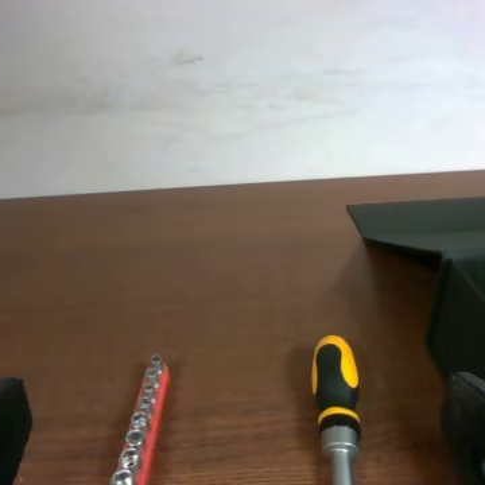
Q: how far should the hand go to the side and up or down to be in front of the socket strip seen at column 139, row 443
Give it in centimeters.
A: left 6, then down 14
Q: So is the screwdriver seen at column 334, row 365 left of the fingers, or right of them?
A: right
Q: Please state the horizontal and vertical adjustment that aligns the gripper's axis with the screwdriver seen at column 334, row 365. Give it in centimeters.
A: right 6, then down 13
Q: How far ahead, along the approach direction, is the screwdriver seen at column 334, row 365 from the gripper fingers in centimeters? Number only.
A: 15
